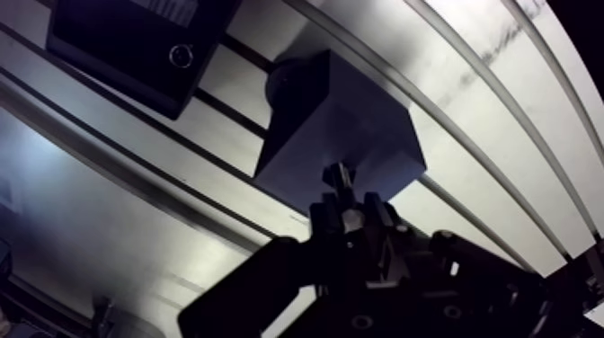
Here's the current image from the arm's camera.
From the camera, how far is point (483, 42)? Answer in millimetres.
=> 197 mm
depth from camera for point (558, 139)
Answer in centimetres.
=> 23.3 cm
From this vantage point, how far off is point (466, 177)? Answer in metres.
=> 0.272 m
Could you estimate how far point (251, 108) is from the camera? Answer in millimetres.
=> 256 mm
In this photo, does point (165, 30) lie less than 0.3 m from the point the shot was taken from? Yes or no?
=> Yes
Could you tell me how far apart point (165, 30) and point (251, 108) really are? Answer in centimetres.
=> 8.7 cm
